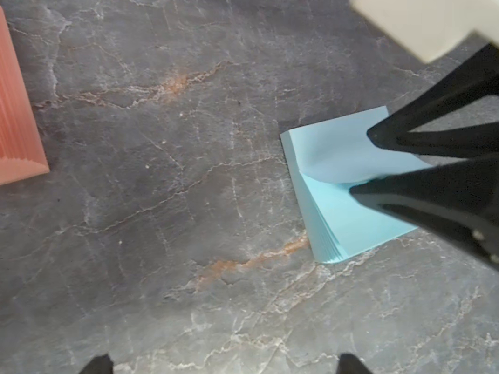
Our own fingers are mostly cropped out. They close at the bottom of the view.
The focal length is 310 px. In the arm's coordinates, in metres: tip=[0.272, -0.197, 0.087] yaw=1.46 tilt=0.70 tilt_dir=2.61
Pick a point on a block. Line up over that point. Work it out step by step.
Block: pixel (347, 225)
Going straight down, the gripper lands at: (172, 322)
Gap right in the picture: about 0.090 m
Gap up in the picture: about 0.046 m
Picture right, in the arm's axes = (cos(yaw), sin(yaw)) = (cos(1.46), sin(1.46)) = (0.111, 0.994)
Picture up, in the arm's axes = (-sin(yaw), cos(yaw)) = (-0.994, 0.111)
Move = gap right * picture right + gap up * picture up = 0.090 * (0.111, 0.994) + 0.046 * (-0.994, 0.111) = (-0.036, 0.095) m
New position = tip + move = (0.272, -0.197) + (-0.036, 0.095) = (0.236, -0.102) m
Distance to move = sqrt((-0.036)^2 + 0.095^2) = 0.102 m
Already lined up (within 0.02 m)? 0.102 >= 0.02, so no
